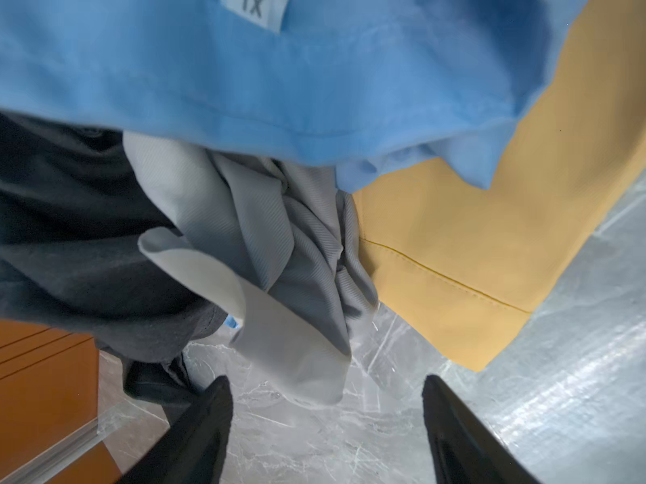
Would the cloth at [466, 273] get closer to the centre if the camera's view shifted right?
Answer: Yes.
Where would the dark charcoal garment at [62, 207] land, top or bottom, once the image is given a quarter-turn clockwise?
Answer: Top.
